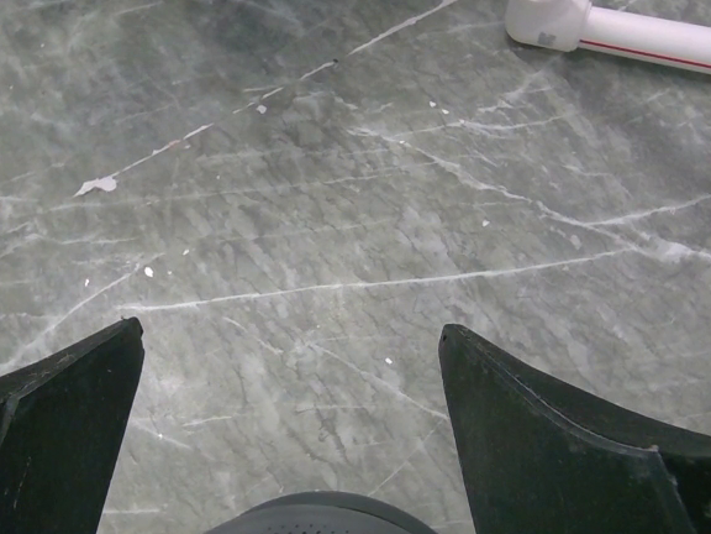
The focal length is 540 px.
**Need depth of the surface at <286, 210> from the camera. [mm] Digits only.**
362

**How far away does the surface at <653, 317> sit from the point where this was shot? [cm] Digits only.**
32.5

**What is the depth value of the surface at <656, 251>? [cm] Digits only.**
33.6

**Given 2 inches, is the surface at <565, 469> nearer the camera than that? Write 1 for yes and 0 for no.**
0

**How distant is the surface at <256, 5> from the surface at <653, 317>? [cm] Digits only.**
35.6

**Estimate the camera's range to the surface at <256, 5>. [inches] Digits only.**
16.4

